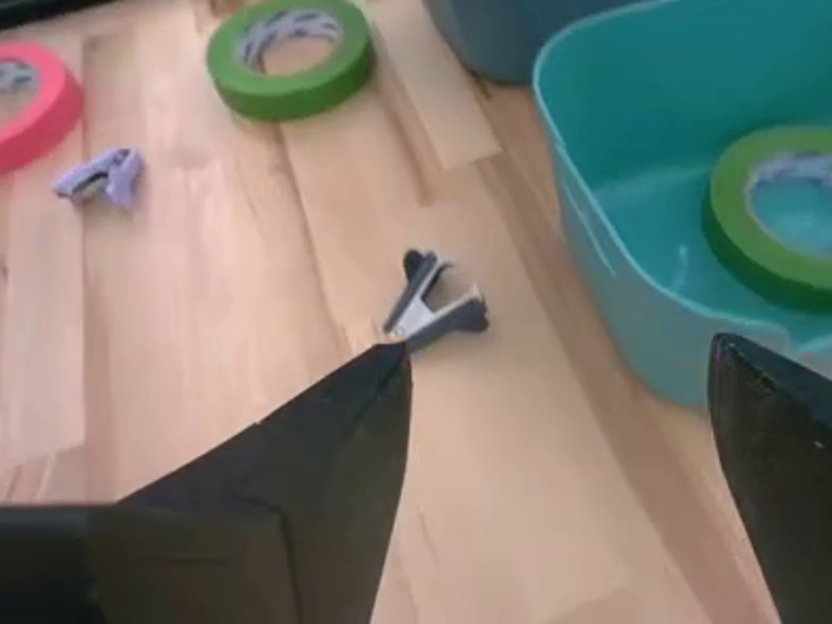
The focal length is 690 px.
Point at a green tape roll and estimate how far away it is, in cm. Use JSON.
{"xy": [268, 96], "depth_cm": 47.3}
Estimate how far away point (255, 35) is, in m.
0.525
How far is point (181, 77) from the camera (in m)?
0.526
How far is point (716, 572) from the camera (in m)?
0.301
